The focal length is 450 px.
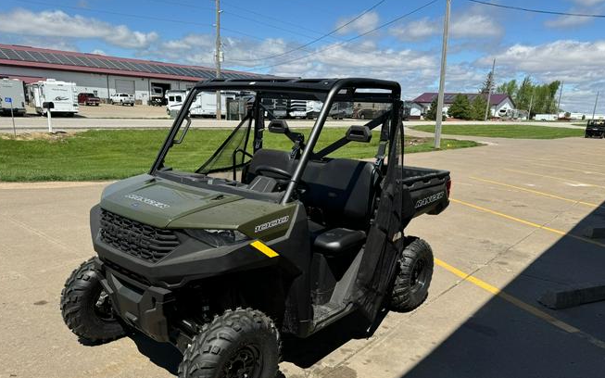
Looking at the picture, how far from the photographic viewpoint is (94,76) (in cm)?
5721

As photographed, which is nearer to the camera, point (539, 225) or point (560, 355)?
point (560, 355)

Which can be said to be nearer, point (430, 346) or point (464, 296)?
point (430, 346)

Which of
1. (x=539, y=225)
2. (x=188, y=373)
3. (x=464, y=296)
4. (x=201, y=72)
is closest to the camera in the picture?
(x=188, y=373)

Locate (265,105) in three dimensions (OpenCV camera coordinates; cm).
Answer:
(-36, -81, 435)

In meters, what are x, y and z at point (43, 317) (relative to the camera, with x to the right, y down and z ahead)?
(-2.13, 1.05, 3.68)

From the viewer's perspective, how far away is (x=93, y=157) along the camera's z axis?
48.2 ft

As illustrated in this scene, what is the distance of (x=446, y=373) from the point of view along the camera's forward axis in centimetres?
321

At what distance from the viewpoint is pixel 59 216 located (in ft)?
21.8

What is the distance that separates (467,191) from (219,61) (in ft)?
84.6

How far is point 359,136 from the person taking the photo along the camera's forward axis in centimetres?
291

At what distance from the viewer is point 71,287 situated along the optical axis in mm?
3083

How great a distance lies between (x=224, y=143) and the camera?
4.24 meters

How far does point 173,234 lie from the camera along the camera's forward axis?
2403mm

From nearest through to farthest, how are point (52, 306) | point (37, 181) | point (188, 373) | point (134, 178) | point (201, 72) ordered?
1. point (188, 373)
2. point (134, 178)
3. point (52, 306)
4. point (37, 181)
5. point (201, 72)

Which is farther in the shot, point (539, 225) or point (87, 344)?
point (539, 225)

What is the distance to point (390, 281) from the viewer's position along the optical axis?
12.9 ft

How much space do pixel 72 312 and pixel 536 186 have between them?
38.3 ft

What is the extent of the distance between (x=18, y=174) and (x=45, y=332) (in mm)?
7494

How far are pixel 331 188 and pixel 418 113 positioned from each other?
7289cm

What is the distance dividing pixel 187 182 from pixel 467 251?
432 cm

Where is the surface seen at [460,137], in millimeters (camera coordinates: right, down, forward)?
(10915, -3546, 31022)

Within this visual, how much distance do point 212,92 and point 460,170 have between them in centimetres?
1172
